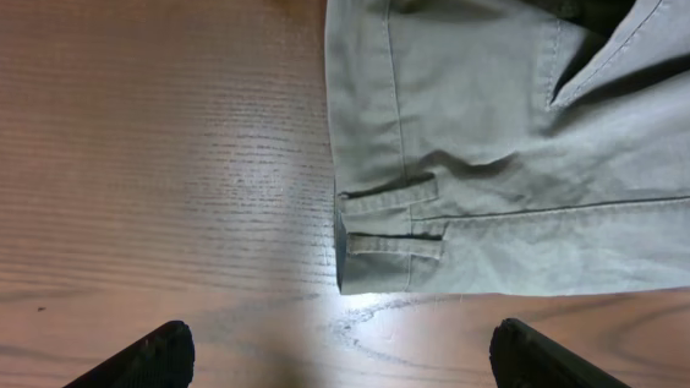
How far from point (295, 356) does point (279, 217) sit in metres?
0.119

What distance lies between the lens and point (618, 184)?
19.9 cm

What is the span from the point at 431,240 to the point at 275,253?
9.9 centimetres

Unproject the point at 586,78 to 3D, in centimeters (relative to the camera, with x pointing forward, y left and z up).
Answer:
(16.9, -10.3, 4.9)

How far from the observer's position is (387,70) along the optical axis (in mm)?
182

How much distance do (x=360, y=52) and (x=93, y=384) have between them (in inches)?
6.34

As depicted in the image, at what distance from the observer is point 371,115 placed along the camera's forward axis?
0.192 m

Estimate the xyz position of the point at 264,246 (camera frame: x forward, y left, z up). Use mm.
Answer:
(247, 50, -33)

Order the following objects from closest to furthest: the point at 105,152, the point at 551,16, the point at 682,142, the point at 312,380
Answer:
the point at 551,16 → the point at 682,142 → the point at 105,152 → the point at 312,380

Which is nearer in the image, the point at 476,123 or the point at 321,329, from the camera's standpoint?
the point at 476,123

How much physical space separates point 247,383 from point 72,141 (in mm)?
209

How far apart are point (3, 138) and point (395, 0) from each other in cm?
21.3

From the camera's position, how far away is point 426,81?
0.589 feet

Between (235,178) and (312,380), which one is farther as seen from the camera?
(312,380)

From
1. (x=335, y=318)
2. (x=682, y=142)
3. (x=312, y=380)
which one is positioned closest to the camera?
(x=682, y=142)

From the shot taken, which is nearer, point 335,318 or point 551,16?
point 551,16

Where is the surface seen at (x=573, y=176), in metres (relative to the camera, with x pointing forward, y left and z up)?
(0.200, -0.115, 0.009)

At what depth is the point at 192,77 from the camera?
200 millimetres

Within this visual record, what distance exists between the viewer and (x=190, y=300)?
0.263 meters

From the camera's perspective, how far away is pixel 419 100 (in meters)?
0.185

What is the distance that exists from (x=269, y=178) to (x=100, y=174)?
0.094 metres

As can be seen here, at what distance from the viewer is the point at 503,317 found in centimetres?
28.6

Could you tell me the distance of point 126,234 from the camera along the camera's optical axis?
23.8 cm
